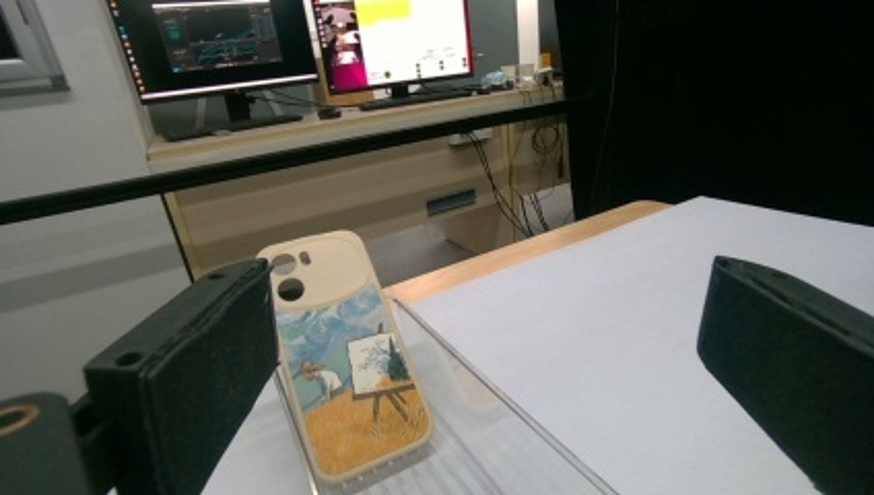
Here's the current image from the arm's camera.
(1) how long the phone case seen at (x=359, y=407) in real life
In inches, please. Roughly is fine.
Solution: 6 inches.
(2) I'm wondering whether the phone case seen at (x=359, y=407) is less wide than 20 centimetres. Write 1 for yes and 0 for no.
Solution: 1
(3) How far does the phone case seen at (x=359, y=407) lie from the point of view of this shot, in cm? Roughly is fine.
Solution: 28 centimetres.
